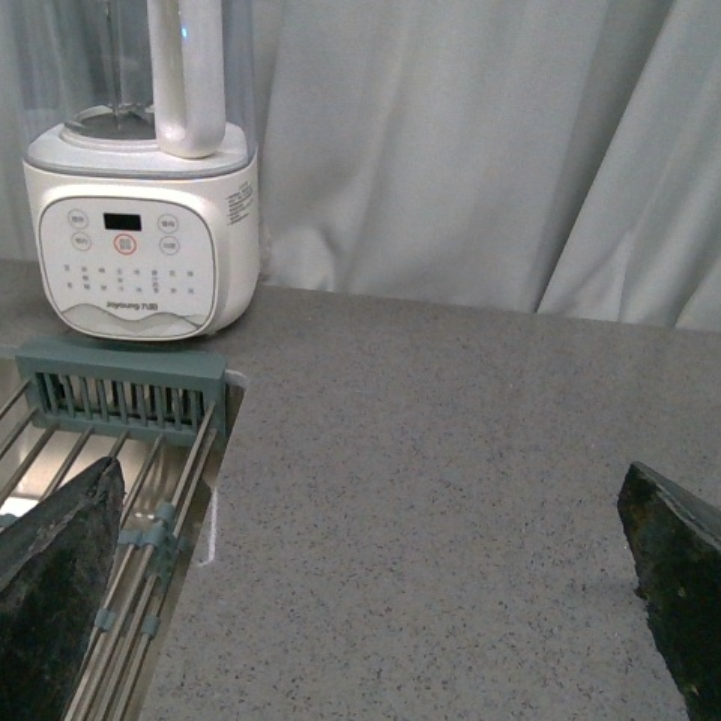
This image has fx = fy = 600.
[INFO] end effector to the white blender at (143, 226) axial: 15.7 inches.
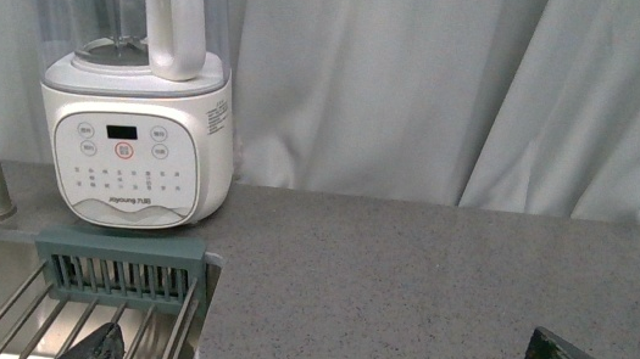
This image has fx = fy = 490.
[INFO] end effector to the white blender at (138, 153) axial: 15.7 inches.
